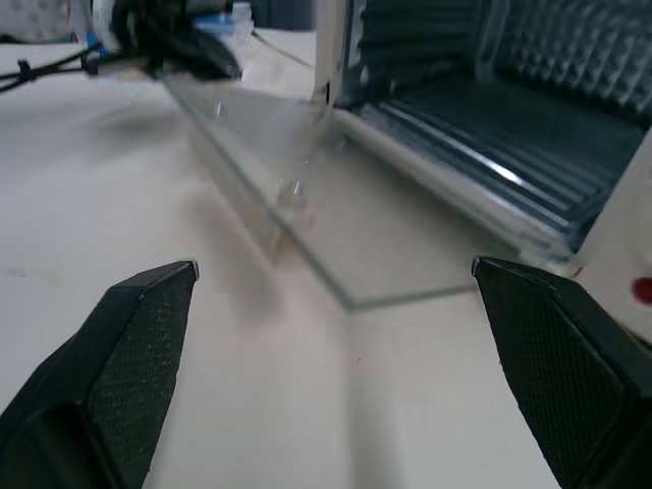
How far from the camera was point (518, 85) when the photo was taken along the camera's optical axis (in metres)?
0.399

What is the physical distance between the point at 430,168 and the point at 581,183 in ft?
0.320

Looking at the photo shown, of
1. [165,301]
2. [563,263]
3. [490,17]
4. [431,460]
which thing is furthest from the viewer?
[490,17]

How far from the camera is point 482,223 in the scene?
24.1 cm

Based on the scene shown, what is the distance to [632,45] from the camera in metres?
0.319

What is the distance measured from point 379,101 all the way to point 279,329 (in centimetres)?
24.6

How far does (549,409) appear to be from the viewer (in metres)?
0.071

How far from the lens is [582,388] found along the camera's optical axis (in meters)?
0.063

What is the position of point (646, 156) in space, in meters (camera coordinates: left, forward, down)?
(-0.139, 0.170, -0.037)

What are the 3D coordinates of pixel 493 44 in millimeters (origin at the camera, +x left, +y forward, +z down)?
(-174, 401, -201)

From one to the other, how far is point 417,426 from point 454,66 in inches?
14.48

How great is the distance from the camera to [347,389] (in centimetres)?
18.0

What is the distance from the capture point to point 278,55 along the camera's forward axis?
591 millimetres

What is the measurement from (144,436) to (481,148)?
0.290 meters

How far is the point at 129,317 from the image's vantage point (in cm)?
6.7

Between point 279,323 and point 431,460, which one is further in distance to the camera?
point 279,323

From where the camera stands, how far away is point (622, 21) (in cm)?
31.9

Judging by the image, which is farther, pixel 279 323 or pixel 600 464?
pixel 279 323

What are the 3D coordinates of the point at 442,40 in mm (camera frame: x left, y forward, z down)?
(-118, 385, -197)

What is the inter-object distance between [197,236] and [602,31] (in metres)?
0.367

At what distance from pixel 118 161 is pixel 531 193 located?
0.304 meters

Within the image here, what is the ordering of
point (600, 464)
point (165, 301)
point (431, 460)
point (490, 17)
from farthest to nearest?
point (490, 17)
point (431, 460)
point (165, 301)
point (600, 464)

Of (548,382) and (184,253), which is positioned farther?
(184,253)
